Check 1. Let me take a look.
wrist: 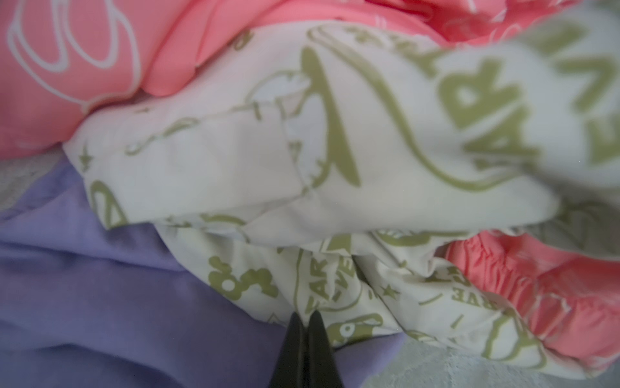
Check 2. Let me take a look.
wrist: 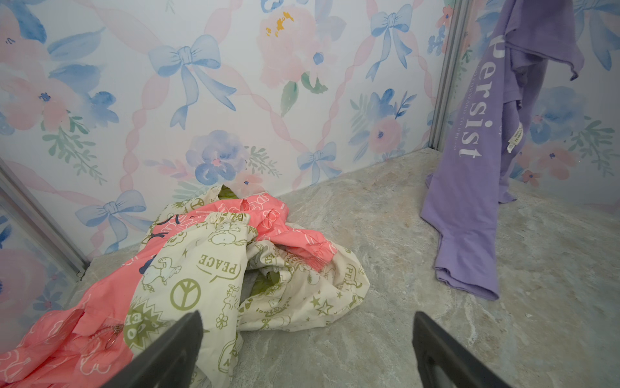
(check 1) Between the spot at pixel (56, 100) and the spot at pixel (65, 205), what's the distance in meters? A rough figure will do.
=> 0.04 m.
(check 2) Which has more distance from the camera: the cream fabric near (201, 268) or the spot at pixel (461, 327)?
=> The spot at pixel (461, 327).
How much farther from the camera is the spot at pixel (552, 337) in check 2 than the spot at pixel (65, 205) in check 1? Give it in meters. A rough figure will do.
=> 0.21 m.
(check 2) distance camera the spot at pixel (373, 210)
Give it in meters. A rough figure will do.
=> 0.57 m.
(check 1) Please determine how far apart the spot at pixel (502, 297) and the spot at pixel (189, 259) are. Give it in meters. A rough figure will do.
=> 0.15 m.
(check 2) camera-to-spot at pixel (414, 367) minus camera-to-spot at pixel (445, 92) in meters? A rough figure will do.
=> -0.48 m.
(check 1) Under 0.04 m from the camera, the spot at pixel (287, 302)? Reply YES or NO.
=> NO.
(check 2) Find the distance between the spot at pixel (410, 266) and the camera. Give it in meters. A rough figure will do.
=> 0.42 m.
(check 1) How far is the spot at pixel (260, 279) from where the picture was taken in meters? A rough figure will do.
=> 0.09 m.
